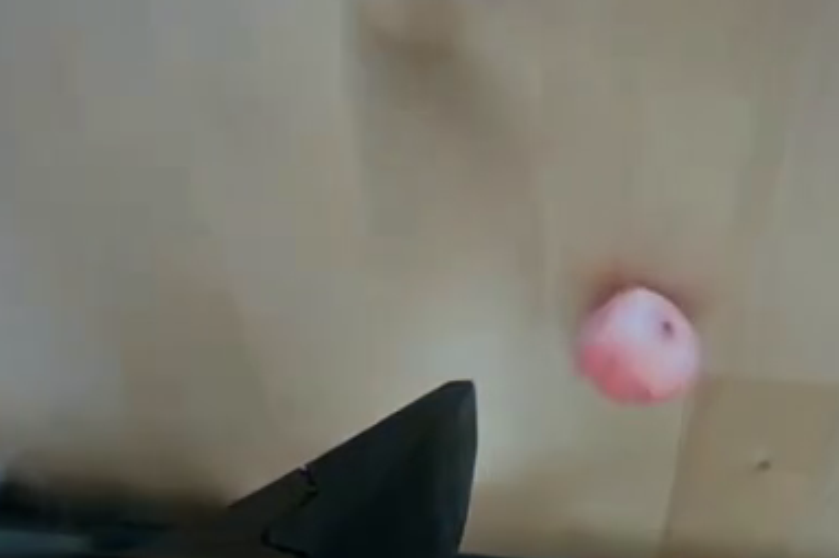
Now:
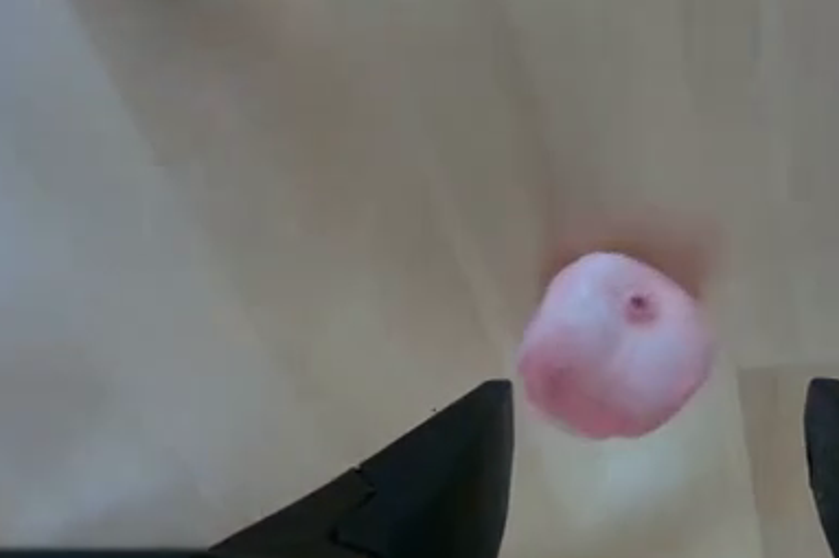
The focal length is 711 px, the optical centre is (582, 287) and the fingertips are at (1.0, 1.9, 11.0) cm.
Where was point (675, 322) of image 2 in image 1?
[684, 340]
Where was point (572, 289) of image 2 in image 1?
[630, 312]
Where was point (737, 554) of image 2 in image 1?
[651, 491]
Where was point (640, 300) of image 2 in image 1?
[667, 324]
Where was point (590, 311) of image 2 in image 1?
[640, 327]
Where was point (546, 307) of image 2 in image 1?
[611, 320]
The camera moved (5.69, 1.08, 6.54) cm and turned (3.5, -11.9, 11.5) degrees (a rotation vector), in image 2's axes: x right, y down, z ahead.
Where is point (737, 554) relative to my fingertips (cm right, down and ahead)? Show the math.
Match in image 1: (651, 491)
Lens distortion: small
Without the rotation = (651, 491) rotated by (-3.5, 11.9, -11.5) degrees = (855, 516)
Disparity in x = 855 - 737 = 118 px
Pixels from centre = 855 - 582 = 273 px
Depth = (focal length * move right - pixels from centre * move ahead) / disparity = (711 * 5.69 - 273 * 6.54) / 118 = (4045.59 - 1785.42) / 118 = 2260.17 / 118 = 19.2 cm
Right of the camera = (x - centre x) * depth / focal length = (737 - 582) * 19.2 / 711 = 4.2 cm
Down from the camera = (y - centre y) * depth / focal length = (554 - 287) * 19.2 / 711 = 7.2 cm
From the fingertips = (right, down, depth) - fingertips = (4.2, 7.2, 19.2) - (1.0, 1.9, 11.0) = (3.2, 5.3, 8.2) cm
Would closing now pinch that exact spot? no
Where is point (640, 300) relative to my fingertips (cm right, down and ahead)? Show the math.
Match in image 1: (667, 324)
Lens distortion: small
Without the rotation = (667, 324) rotated by (-3.5, 11.9, -11.5) degrees = (833, 336)
Disparity in x = 833 - 640 = 193 px
Pixels from centre = 833 - 582 = 251 px
Depth = (focal length * move right - pixels from centre * move ahead) / disparity = (711 * 5.69 - 251 * 6.54) / 193 = (4045.59 - 1641.54) / 193 = 2404.05 / 193 = 12.5 cm
Right of the camera = (x - centre x) * depth / focal length = (640 - 582) * 12.5 / 711 = 1.0 cm
Down from the camera = (y - centre y) * depth / focal length = (300 - 287) * 12.5 / 711 = 0.2 cm
From the fingertips = (right, down, depth) - fingertips = (1.0, 0.2, 12.5) - (1.0, 1.9, 11.0) = (0.0, -1.7, 1.5) cm
Would closing now pinch that exact spot? no
